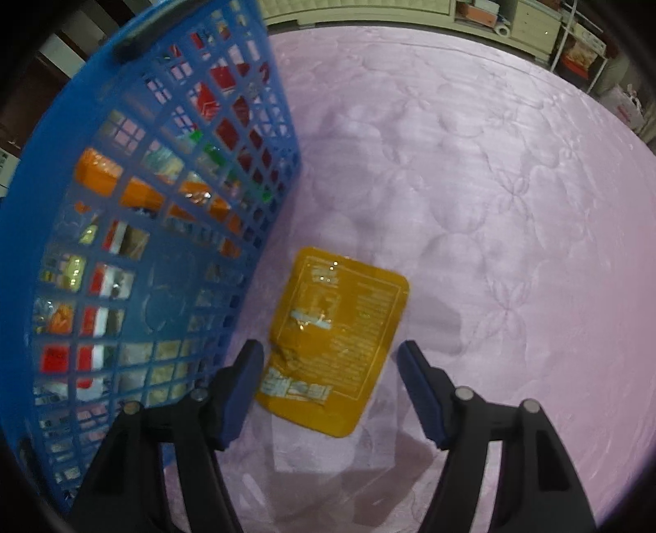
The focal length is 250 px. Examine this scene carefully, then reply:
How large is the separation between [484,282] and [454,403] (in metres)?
0.094

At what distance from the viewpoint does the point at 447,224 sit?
14.8cm

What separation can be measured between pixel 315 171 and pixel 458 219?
0.348 feet

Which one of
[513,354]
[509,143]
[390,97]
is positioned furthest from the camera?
[390,97]

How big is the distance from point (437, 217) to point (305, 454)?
0.574 ft

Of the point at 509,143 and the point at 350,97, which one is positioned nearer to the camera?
the point at 509,143

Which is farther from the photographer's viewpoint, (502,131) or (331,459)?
(502,131)

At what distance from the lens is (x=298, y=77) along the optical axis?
20.8cm

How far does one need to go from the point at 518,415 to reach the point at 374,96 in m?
0.250

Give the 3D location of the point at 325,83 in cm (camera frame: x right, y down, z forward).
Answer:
(-0.4, -19.7, 19.8)

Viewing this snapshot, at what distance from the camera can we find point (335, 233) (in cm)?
15.9

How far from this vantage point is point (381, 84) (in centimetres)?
18.6

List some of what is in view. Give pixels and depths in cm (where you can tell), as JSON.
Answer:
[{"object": "blue basket", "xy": [123, 103]}, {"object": "pink table cover", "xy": [513, 205], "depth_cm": 14.1}]

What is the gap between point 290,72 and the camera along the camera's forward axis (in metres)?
0.213

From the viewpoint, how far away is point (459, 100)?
0.168 meters

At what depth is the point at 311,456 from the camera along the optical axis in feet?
0.425

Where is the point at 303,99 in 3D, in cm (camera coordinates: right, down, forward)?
(-2.5, -17.2, 19.6)

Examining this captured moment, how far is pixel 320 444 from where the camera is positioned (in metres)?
0.131
